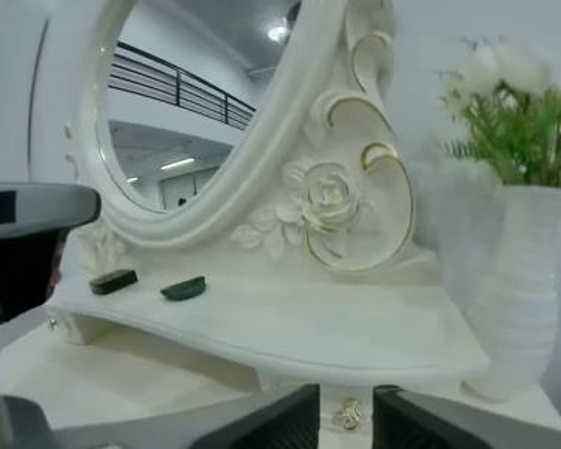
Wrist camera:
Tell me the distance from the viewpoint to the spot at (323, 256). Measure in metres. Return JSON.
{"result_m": 0.243}
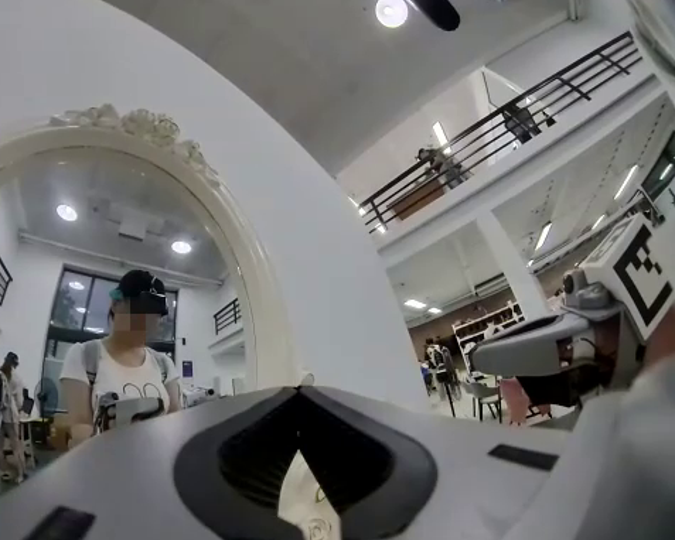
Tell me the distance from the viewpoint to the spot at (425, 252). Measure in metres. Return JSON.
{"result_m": 3.203}
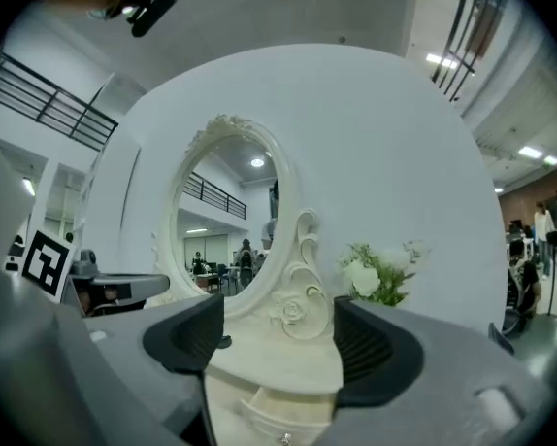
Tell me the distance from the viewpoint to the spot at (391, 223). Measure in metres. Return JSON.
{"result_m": 0.304}
